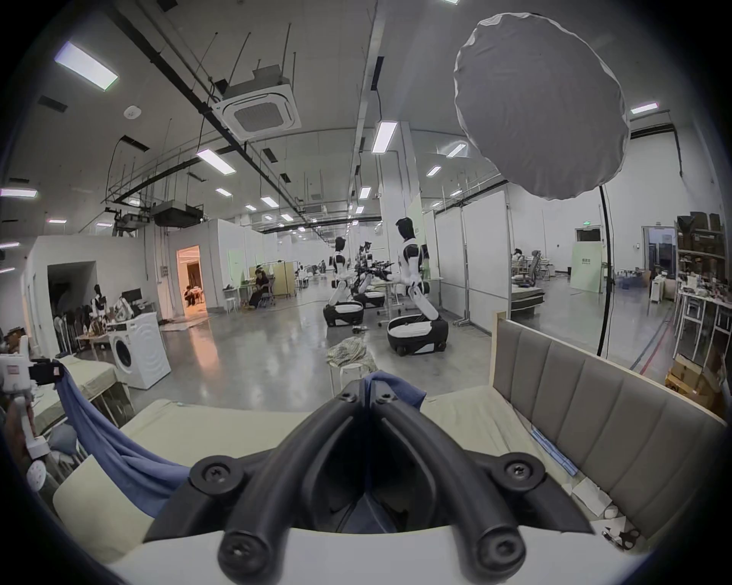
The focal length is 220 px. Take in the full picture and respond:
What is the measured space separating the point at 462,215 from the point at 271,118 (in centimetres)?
309.1

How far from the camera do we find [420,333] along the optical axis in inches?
90.78

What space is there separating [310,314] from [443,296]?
306.5 centimetres

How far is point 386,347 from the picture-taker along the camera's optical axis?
269.4 centimetres

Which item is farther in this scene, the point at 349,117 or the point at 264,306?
the point at 264,306

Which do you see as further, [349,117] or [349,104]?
[349,117]

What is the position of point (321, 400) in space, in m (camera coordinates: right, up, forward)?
(-0.385, -0.926, 1.697)

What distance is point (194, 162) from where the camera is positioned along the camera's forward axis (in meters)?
2.998

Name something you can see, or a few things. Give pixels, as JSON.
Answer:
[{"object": "padded headboard", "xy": [618, 401]}]

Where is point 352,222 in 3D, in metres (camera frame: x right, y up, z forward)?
(-0.526, 2.661, 7.930)

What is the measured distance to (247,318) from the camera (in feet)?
16.543

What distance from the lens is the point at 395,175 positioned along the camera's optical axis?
18.201 feet

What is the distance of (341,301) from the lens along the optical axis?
4.193 metres

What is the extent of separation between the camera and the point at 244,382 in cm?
201.4

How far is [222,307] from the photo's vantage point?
20.199 feet

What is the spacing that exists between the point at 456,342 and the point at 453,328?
0.512 m

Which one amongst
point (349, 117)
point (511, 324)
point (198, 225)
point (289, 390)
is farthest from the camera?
point (198, 225)

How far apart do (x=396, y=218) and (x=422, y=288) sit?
3.870 metres
